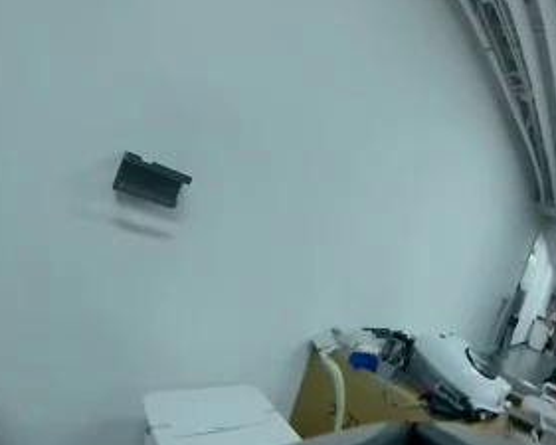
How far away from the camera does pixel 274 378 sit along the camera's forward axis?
121.2 centimetres

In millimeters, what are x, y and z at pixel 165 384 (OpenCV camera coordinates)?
(-412, 516, 969)

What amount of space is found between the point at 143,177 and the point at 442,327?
7.269 ft

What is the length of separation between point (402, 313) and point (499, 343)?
264.0 cm

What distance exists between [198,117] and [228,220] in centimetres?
31.8

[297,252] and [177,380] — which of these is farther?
[297,252]

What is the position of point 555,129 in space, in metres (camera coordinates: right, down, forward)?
(2.194, -0.929, 1.778)

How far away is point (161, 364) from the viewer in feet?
3.142

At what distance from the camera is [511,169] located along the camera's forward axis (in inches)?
86.88

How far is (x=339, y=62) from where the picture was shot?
1095 mm

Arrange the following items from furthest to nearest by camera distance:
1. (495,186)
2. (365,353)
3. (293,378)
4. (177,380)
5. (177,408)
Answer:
1. (495,186)
2. (293,378)
3. (365,353)
4. (177,380)
5. (177,408)

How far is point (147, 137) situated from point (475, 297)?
9.069 feet

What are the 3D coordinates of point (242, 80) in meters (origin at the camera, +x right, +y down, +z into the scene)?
(-0.126, -0.431, 0.944)

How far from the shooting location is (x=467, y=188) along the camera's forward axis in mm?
1794

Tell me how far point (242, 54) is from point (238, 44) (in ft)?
0.104

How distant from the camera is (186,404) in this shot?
841 millimetres

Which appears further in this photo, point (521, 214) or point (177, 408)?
point (521, 214)

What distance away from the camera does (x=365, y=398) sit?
0.989 meters

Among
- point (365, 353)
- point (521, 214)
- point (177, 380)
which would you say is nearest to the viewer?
point (177, 380)

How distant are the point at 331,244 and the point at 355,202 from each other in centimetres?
21.0

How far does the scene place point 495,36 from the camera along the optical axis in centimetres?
148.5

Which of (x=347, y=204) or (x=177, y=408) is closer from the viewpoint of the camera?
(x=177, y=408)

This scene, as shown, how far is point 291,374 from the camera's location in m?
1.259
